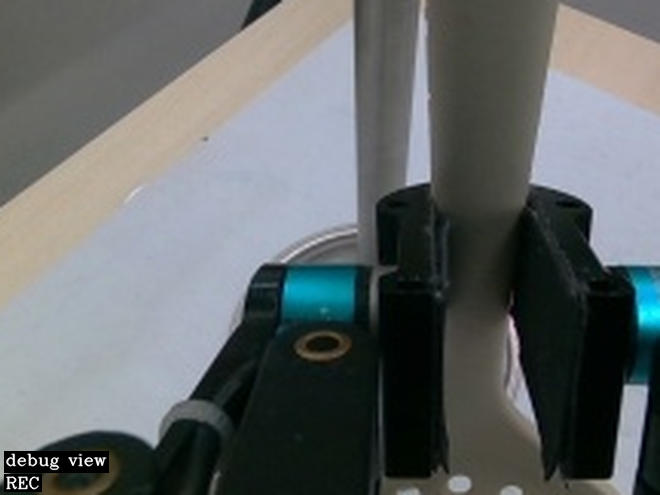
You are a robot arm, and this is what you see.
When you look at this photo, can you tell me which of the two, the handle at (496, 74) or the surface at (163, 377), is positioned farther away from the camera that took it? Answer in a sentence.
Seen from the camera, of the handle at (496, 74) and the surface at (163, 377) the further one is the surface at (163, 377).
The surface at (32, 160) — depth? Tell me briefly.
The surface at (32, 160) sits 1308 mm from the camera.
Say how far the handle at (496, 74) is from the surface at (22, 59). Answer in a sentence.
The handle at (496, 74) and the surface at (22, 59) are 1584 mm apart.
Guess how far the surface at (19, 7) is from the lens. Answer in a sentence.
In this image, the depth of the surface at (19, 7) is roughly 1567 mm.
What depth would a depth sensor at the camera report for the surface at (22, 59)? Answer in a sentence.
In this image, the depth of the surface at (22, 59) is roughly 1466 mm.
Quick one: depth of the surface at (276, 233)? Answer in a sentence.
The surface at (276, 233) has a depth from the camera of 387 mm.
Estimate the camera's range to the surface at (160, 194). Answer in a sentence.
In camera coordinates, the surface at (160, 194) has a depth of 408 mm.
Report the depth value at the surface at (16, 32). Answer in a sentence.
The z-distance from the camera to the surface at (16, 32) is 1517 mm.
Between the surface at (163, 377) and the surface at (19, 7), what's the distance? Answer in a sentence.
From the surface at (163, 377) to the surface at (19, 7) it is 1500 mm.
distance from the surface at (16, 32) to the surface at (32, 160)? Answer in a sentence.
Measured in 3D, the distance from the surface at (16, 32) to the surface at (32, 160) is 395 mm.
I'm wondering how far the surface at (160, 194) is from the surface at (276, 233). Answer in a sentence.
The direct distance between the surface at (276, 233) and the surface at (160, 194) works out to 77 mm.
